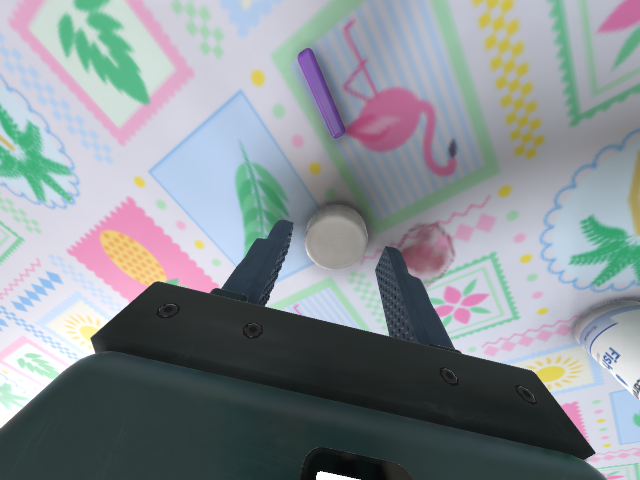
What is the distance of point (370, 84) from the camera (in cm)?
12.8

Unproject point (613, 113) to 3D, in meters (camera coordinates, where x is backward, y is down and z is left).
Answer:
(-0.126, -0.068, -0.158)

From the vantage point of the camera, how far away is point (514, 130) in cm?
13.3

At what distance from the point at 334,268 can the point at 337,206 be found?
0.141 ft

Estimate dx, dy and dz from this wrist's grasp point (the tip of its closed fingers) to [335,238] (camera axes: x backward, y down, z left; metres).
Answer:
(-0.001, -0.005, 0.000)

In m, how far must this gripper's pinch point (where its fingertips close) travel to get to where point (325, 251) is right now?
0.009

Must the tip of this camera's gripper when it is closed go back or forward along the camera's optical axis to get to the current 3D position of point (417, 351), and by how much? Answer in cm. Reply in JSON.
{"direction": "back", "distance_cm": 8.9}

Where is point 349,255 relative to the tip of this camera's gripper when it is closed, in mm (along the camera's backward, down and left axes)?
(-6, 6, -10)

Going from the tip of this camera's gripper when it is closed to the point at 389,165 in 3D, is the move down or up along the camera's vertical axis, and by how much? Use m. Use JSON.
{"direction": "up", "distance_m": 0.051}

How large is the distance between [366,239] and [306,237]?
0.039m

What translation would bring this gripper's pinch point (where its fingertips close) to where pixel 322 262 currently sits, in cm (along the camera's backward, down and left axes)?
(-1.0, 1.1, 0.9)

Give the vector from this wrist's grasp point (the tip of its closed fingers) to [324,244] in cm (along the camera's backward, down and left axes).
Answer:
(-0.3, -0.1, 0.7)

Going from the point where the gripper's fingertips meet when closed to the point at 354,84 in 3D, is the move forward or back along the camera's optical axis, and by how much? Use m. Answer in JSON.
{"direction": "back", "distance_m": 0.024}

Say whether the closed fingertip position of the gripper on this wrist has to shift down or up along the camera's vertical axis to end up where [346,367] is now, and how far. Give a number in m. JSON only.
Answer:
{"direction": "down", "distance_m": 0.025}

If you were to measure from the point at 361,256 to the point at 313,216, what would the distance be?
4.3cm

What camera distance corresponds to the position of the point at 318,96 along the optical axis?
12.5 cm

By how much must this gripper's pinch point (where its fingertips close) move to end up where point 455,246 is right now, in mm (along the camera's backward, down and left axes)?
(-16, 0, -87)

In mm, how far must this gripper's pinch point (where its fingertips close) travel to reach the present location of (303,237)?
32

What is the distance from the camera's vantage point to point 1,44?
0.433 ft

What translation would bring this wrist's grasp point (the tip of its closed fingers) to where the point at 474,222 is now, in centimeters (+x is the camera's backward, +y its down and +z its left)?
(-0.7, -1.6, -9.5)
